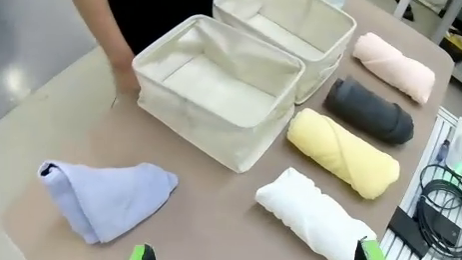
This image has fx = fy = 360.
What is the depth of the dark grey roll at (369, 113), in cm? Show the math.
Physical size ≈ 8.2 cm
Endpoints: (361, 129), (380, 97)
Size in the image = √((380 − 361)² + (129 − 97)²) = 37 px
Depth = focal length × physical size ÷ size in the image = 360 × 8.2 ÷ 37 = 79.8 cm
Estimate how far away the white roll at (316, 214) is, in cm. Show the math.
Physical size ≈ 8.6 cm
Endpoints: (299, 236), (331, 197)
Size in the image = √((331 − 299)² + (236 − 197)²) = 50 px
Depth = focal length × physical size ÷ size in the image = 360 × 8.6 ÷ 50 = 61.9 cm
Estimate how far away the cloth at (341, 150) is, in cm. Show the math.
Physical size ≈ 22.5 cm
Endpoints: (296, 117), (388, 185)
Size in the image = √((388 − 296)² + (185 − 117)²) = 114 px
Depth = focal length × physical size ÷ size in the image = 360 × 22.5 ÷ 114 = 71.1 cm
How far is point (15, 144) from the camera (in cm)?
157.7
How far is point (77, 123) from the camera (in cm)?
169.2
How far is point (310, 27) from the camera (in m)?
0.879
